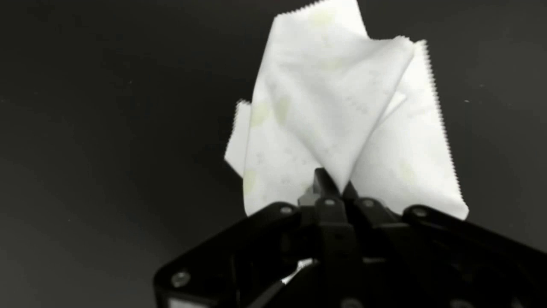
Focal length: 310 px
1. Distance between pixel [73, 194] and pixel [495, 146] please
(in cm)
about 34.3 centimeters
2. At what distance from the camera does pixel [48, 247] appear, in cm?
about 29.9 centimeters
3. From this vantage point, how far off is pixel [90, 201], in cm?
about 27.7 centimeters
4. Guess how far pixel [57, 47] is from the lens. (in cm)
about 23.3 centimeters
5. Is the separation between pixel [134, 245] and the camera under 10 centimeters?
no
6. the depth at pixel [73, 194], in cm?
about 27.6 centimeters
